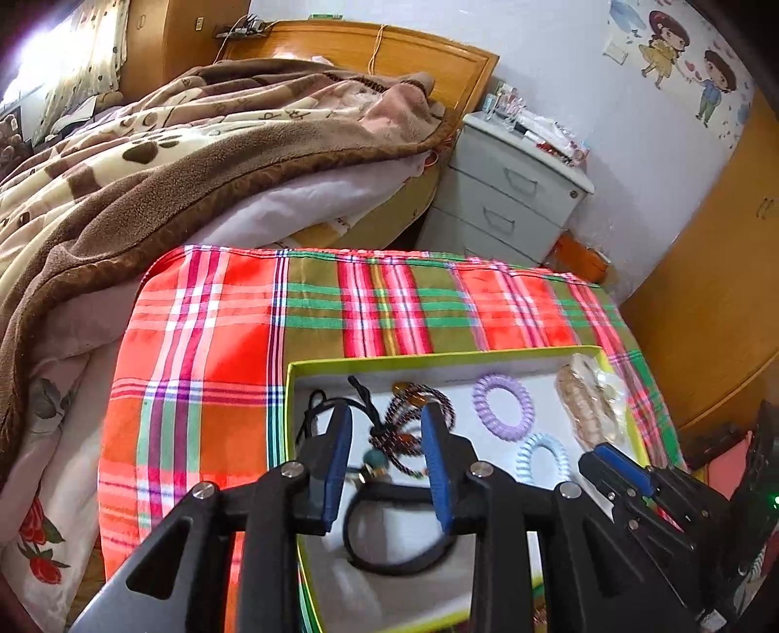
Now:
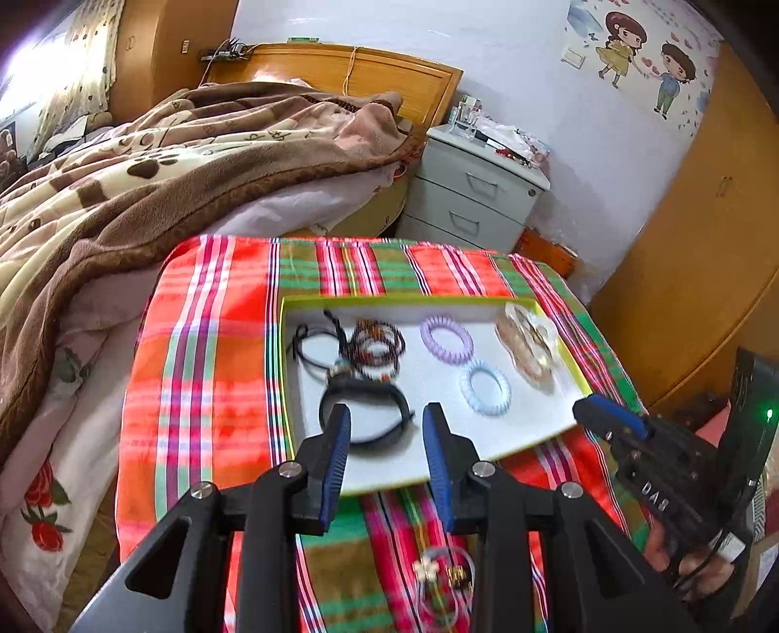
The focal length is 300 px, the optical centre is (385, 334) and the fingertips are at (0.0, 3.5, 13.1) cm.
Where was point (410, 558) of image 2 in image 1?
out of view
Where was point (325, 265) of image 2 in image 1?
[350, 292]
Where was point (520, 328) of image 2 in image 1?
[588, 391]
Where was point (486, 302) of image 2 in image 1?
[550, 352]
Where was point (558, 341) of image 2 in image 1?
[625, 406]
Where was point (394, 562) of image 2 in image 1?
out of view
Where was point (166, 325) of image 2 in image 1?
[138, 380]
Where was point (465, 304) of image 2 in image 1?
[527, 357]
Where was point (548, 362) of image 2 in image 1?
[615, 436]
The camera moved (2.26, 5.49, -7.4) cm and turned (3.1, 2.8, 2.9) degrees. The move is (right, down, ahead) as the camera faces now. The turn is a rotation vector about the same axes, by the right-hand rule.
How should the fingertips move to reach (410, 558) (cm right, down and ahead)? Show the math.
Match in image 1: out of view, so can't triangulate
Depth by eye ≈ 15.3 cm
Right of the camera ≈ 1.6 cm
Down from the camera ≈ 14.4 cm
From the fingertips = (right, down, depth) − fingertips = (1.6, 14.4, 15.3) − (0.0, 3.5, 13.1) = (1.6, 10.9, 2.2) cm
Between the fingers? no
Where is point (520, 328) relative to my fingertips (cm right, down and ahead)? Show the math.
Match in image 1: (588, 391)
Lens distortion: too large to triangulate
Depth by eye ≈ 27.7 cm
Right of the camera ≈ 13.5 cm
Down from the camera ≈ -0.6 cm
From the fingertips = (right, down, depth) − fingertips = (13.5, -0.6, 27.7) − (0.0, 3.5, 13.1) = (13.5, -4.1, 14.6) cm
Between the fingers? no
